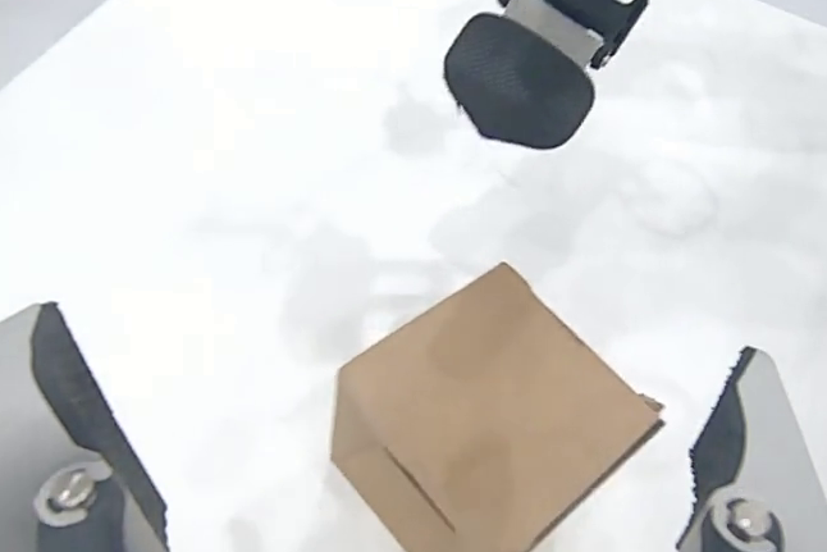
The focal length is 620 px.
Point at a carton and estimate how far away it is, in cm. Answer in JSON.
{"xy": [487, 433], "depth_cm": 19.0}
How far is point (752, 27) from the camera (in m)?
0.528
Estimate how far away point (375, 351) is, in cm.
19.9
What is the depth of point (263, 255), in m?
0.315
